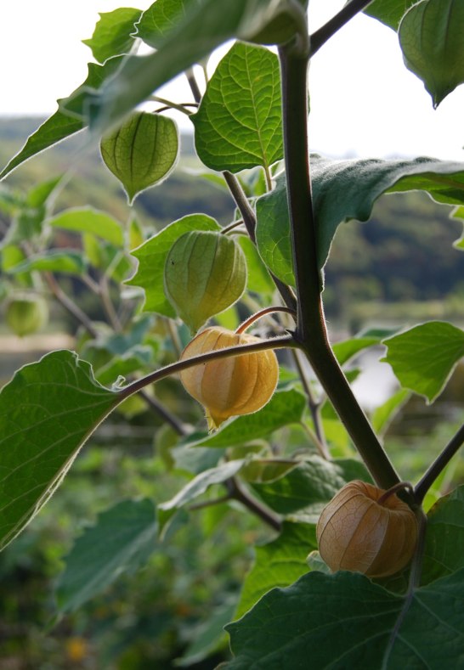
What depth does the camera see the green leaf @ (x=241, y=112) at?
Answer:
43.2 centimetres
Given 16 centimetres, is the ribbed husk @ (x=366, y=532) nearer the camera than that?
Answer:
Nope
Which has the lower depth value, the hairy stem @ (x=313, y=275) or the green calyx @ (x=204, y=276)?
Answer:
The hairy stem
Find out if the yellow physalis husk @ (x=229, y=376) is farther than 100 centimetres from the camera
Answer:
Nope
